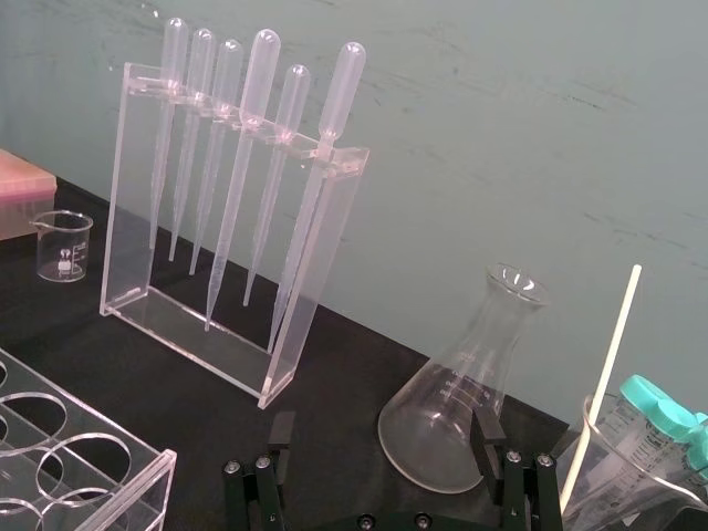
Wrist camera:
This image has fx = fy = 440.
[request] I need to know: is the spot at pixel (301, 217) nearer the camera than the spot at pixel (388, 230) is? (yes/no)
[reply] yes
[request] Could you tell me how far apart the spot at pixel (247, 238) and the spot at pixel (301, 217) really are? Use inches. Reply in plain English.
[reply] I get 20.6 in.
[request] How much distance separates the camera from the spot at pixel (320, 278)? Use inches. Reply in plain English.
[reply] Somewhere near 11.8 in.
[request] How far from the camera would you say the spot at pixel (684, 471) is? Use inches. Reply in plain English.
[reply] Around 9.4 in.
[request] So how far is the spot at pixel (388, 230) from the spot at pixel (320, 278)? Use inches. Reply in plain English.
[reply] It comes to 16.0 in.
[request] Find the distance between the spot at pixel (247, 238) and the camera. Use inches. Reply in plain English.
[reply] 30.4 in.
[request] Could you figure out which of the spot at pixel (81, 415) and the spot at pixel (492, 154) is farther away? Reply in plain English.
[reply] Looks like the spot at pixel (492, 154).
